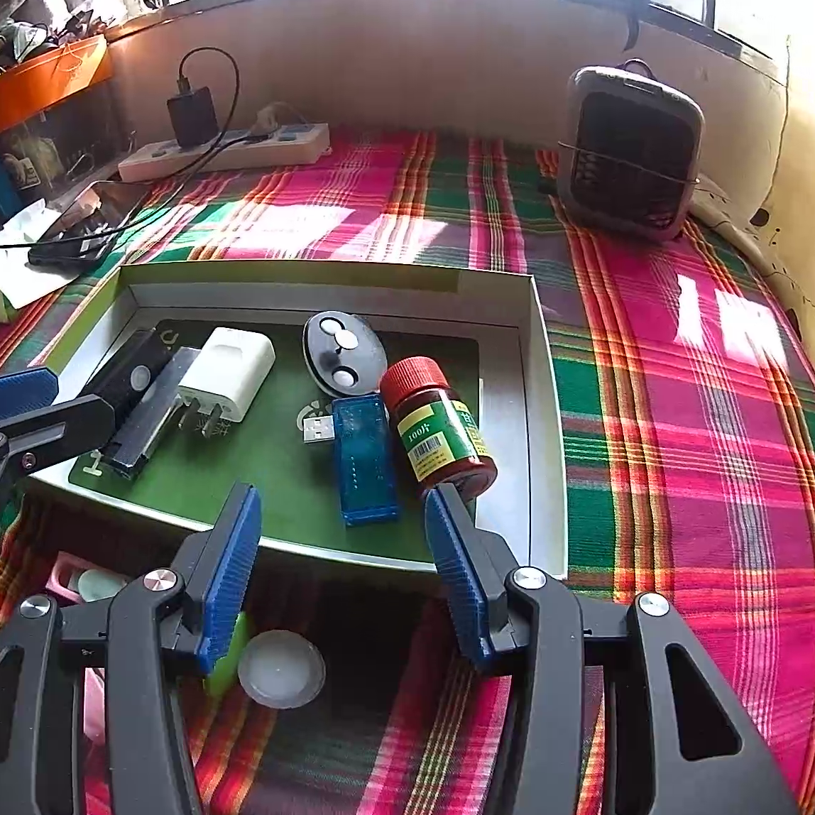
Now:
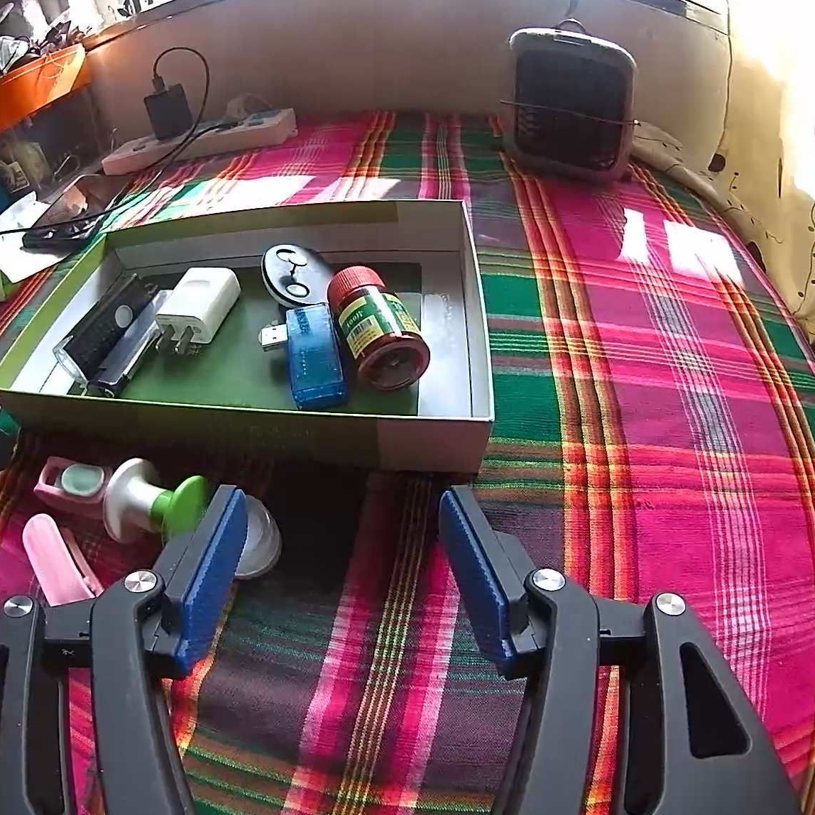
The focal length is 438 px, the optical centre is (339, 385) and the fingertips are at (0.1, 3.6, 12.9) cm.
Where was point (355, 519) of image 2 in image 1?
[403, 652]
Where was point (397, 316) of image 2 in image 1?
[468, 434]
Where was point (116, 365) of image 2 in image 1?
[132, 441]
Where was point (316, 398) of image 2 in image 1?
[367, 518]
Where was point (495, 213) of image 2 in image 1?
[550, 275]
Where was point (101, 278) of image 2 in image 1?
[113, 318]
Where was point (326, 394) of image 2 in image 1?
[378, 514]
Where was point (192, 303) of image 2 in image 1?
[221, 375]
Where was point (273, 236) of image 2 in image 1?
[314, 295]
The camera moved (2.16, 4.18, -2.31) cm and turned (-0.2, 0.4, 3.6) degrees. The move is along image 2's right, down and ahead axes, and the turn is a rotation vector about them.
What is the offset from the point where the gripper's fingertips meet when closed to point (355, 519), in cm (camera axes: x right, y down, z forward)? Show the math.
Match in image 1: (403, 652)
Lens distortion: too large to triangulate
Estimated depth ≈ 15.4 cm
Right of the camera ≈ 0.6 cm
Down from the camera ≈ 4.9 cm
From the fingertips = (right, down, depth) - fingertips = (0.6, 4.9, 15.4) - (0.1, 3.6, 12.9) = (0.5, 1.3, 2.5) cm
If I closed now, would that point be between the fingertips? no
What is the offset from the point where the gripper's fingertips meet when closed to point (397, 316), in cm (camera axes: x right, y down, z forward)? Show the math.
Match in image 1: (468, 434)
Lens distortion: small
Without the rotation = (468, 434) rotated by (0.2, -0.4, -3.6) degrees = (467, 424)
Shift in y = 424 - 316 = 108 px
Pixels from centre = 424 - 385 = 39 px
Depth = (focal length × move down - pixels from centre × move ahead) / shift = (438 × 4.18 - 39 × (-2.31)) / 108 = (1830.84 - (-90.09)) / 108 = 1920.93 / 108 = 17.8 cm
Right of the camera = (x - centre x) × depth / focal length = (397 - 339) × 17.8 / 438 = 2.4 cm
Down from the camera = (y - centre y) × depth / focal length = (316 - 385) × 17.8 / 438 = -2.8 cm
From the fingertips = (right, down, depth) - fingertips = (2.4, -2.8, 17.8) - (0.1, 3.6, 12.9) = (2.3, -6.4, 4.9) cm
If I closed now, would that point be between the fingertips? no
